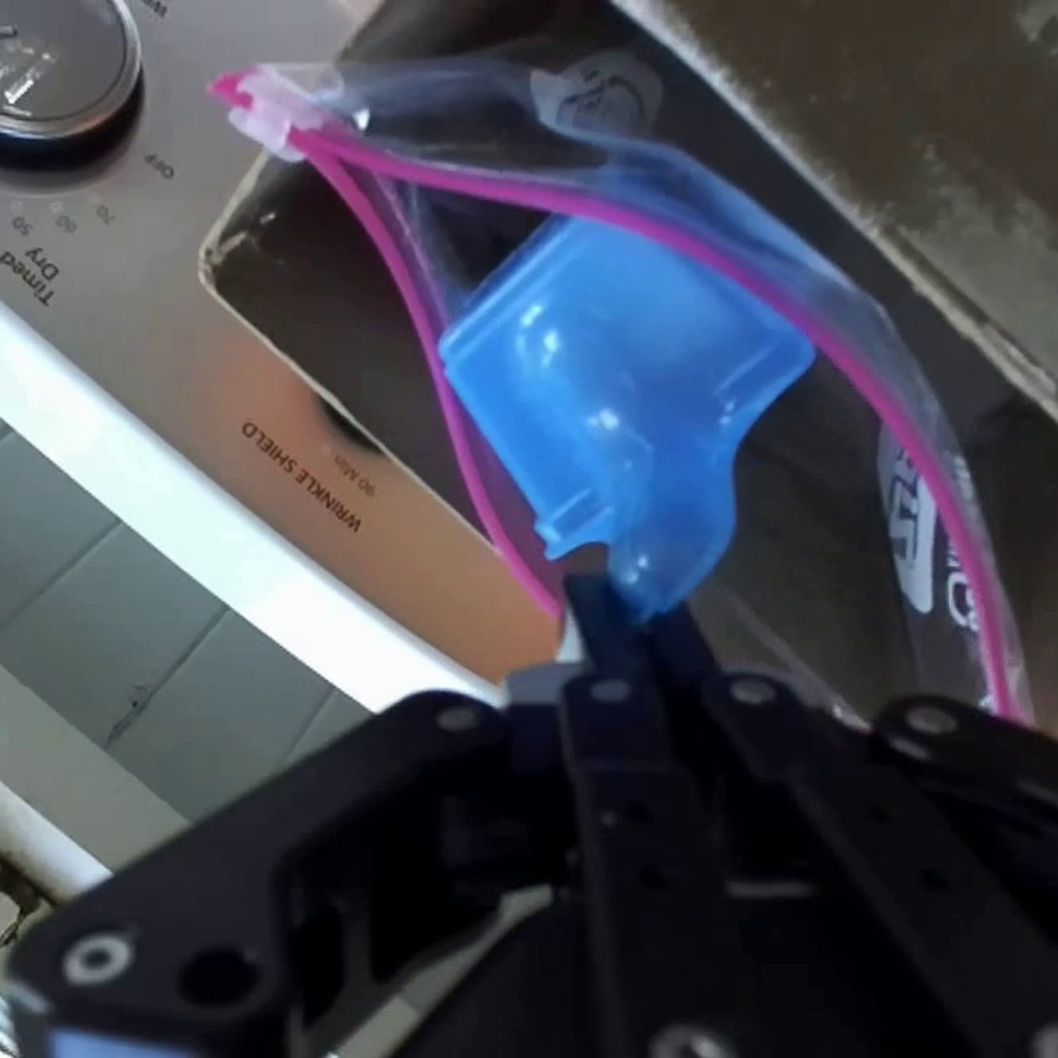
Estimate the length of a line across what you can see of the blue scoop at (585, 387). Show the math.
Physical size ≈ 4.6 cm
Opposite edges: (463, 315), (732, 473)
Apparent size = √((732 − 463)² + (473 − 315)²) = 312 px
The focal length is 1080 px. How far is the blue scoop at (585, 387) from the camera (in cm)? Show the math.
Distance = focal length × physical size ÷ apparent size = 1080 × 4.6 ÷ 312 = 15.9 cm
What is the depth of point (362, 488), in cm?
36.0
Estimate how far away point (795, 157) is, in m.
0.182
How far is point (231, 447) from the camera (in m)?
0.351
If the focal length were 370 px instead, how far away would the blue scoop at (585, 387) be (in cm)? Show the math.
Distance = focal length × physical size ÷ apparent size = 370 × 4.6 ÷ 312 = 5.5 cm
